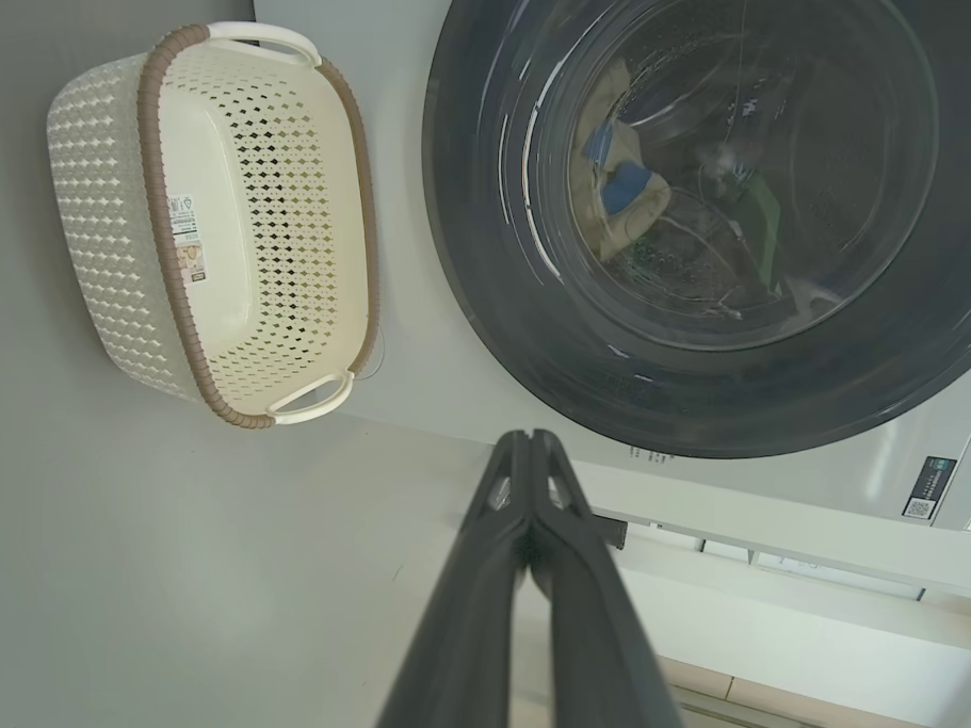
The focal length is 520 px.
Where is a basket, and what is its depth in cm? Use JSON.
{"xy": [208, 143], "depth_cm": 46.9}
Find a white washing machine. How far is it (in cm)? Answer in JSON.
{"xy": [795, 233], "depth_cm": 42.1}
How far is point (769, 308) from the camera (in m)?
0.438
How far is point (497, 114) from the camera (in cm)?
41.9
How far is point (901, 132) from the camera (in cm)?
36.7
